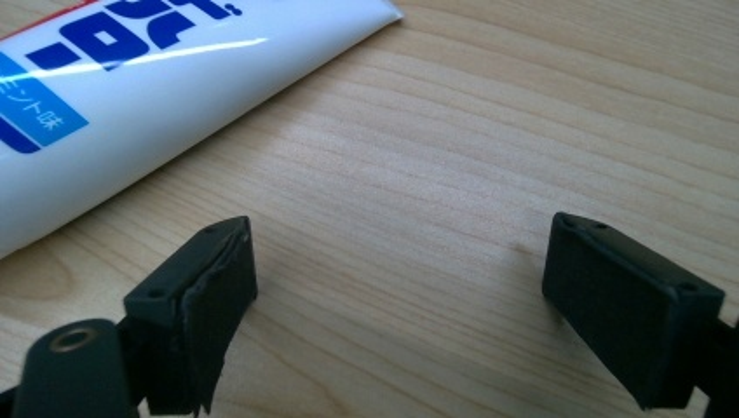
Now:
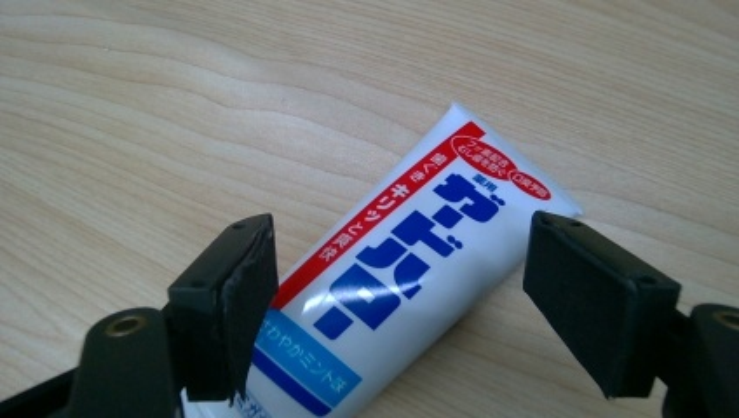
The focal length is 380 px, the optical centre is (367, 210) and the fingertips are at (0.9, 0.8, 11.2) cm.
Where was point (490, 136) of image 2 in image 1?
out of view
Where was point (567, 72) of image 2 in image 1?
out of view
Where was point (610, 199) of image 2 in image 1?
[439, 13]
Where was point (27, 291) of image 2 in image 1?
out of view
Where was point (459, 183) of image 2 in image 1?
out of view
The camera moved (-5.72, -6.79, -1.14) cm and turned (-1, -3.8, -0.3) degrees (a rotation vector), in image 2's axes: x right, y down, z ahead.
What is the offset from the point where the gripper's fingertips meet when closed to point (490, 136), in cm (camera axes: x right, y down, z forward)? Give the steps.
Match in image 1: out of view, so can't triangulate
Depth by eye ≈ 13.4 cm
Right of the camera = (x - centre x) × depth / focal length = (490 - 367) × 13.4 / 380 = 4.3 cm
Down from the camera = (y - centre y) × depth / focal length = (136 - 210) × 13.4 / 380 = -2.6 cm
Offset = (right, down, depth) - fingertips = (4.3, -2.6, 13.4) - (0.9, 0.8, 11.2) = (3.4, -3.4, 2.2) cm
Between the fingers? no
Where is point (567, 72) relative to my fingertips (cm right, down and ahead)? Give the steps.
Match in image 1: out of view, so can't triangulate
Depth by eye ≈ 16.0 cm
Right of the camera = (x - centre x) × depth / focal length = (567 - 367) × 16.0 / 380 = 8.4 cm
Down from the camera = (y - centre y) × depth / focal length = (72 - 210) × 16.0 / 380 = -5.8 cm
Offset = (right, down, depth) - fingertips = (8.4, -5.8, 16.0) - (0.9, 0.8, 11.2) = (7.5, -6.6, 4.8) cm
Between the fingers? no
